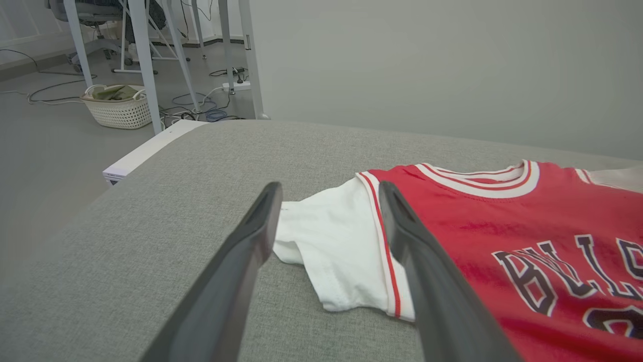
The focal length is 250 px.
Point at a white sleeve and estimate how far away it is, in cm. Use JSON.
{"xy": [327, 234], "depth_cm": 22.9}
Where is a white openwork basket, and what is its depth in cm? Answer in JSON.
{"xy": [123, 113], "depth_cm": 110.7}
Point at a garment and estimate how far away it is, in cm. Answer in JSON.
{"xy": [534, 222], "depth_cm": 22.8}
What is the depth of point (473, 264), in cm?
19.8
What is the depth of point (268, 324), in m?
0.17
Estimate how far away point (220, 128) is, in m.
0.43
